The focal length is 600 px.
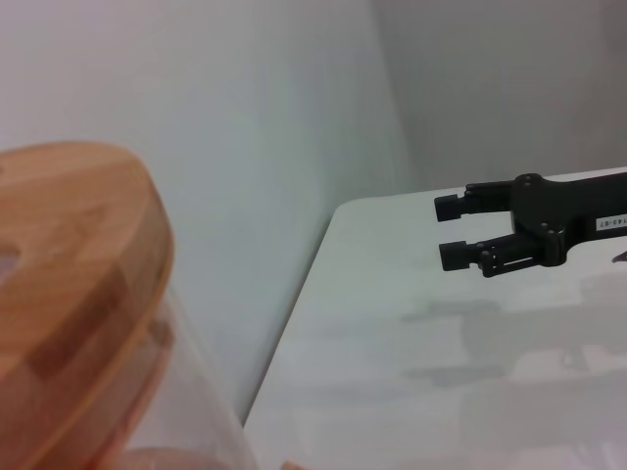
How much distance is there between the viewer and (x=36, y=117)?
11.55 inches

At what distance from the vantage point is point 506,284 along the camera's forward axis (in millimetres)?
500

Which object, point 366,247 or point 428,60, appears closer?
point 366,247

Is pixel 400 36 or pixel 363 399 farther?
pixel 400 36

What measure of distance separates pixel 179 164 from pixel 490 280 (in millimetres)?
279

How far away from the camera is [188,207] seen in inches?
16.12

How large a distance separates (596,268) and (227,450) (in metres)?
0.324

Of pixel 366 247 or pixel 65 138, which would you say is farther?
pixel 366 247

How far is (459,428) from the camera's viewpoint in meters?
0.394

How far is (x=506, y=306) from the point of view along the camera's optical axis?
1.568 ft

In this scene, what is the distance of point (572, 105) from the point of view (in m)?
0.821

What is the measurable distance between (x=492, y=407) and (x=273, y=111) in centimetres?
31.3

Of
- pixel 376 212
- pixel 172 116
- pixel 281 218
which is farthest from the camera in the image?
pixel 376 212

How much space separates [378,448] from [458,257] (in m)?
0.149

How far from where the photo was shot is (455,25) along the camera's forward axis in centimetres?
78.9

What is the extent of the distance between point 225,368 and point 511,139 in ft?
1.960

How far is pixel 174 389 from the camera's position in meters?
0.385

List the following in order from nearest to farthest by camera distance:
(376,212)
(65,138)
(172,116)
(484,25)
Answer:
(65,138) → (172,116) → (376,212) → (484,25)

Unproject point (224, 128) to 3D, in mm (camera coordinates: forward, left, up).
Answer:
(461, 63, 85)

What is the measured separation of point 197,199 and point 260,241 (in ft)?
0.335

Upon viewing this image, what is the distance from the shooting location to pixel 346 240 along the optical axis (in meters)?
0.622

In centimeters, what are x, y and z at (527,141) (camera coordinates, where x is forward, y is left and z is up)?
(86.1, -31.7, 13.8)

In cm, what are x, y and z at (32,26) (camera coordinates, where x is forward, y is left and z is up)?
(29.5, 13.4, 10.4)
